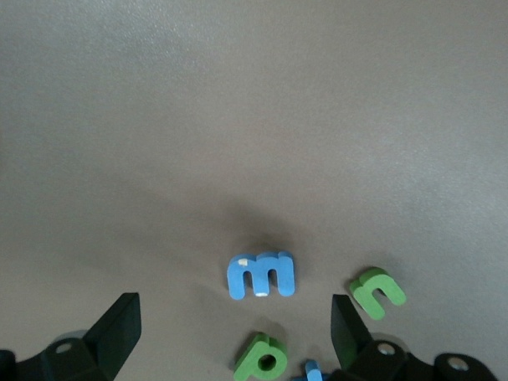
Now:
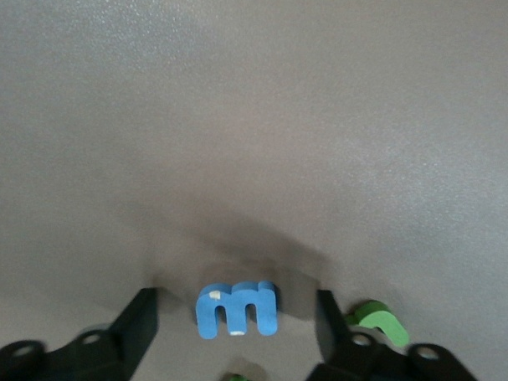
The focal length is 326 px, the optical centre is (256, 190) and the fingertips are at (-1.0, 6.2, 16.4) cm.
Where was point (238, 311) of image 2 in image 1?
[262, 276]
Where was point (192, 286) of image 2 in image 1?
[224, 255]
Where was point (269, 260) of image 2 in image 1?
[287, 233]
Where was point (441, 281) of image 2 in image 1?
[433, 250]
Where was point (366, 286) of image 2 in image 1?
[369, 255]
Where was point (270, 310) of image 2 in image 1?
[289, 275]
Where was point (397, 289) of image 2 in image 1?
[395, 257]
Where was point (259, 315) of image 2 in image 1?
[279, 279]
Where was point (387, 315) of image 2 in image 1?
[386, 278]
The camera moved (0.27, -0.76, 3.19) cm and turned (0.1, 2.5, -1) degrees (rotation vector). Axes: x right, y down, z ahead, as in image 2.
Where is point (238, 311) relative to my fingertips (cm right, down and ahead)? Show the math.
Match in image 1: (262, 276)
Lens distortion: small
With the camera's turn undone = (262, 276) rotated by (-0.1, -2.5, 1) degrees = (246, 277)
Disparity in y = 277 - 311 = -34 px
Pixels from centre = 277 - 190 = 87 px
Depth = (focal length * move down - pixels from centre * move ahead) / disparity = (326 * (-0.76) - 87 * 3.19) / (-34) = (-247.76 - 277.53) / (-34) = -525.29 / (-34) = 15.4 cm
Right of the camera = (x - centre x) * depth / focal length = (238 - 256) * 15.4 / 326 = -0.9 cm
Down from the camera = (y - centre y) * depth / focal length = (311 - 190) * 15.4 / 326 = 5.7 cm
Offset = (right, down, depth) - fingertips = (-0.9, 5.7, 15.4) - (-1.0, 6.2, 16.4) = (0.1, -0.5, -1.0) cm
Between the fingers? yes
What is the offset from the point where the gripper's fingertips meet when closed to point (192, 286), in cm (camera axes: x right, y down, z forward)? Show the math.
Match in image 1: (224, 255)
Lens distortion: small
With the camera's turn undone = (224, 255) rotated by (-0.1, -2.5, 1) degrees = (208, 255)
Disparity in y = 255 - 286 = -31 px
Pixels from centre = 255 - 190 = 65 px
Depth = (focal length * move down - pixels from centre * move ahead) / disparity = (326 * (-0.76) - 65 * 3.19) / (-31) = (-247.76 - 207.35) / (-31) = -455.11 / (-31) = 14.7 cm
Right of the camera = (x - centre x) * depth / focal length = (192 - 256) * 14.7 / 326 = -2.9 cm
Down from the camera = (y - centre y) * depth / focal length = (286 - 190) * 14.7 / 326 = 4.3 cm
Offset = (right, down, depth) - fingertips = (-2.9, 4.3, 14.7) - (-1.0, 6.2, 16.4) = (-1.9, -1.9, -1.7) cm
Between the fingers? no
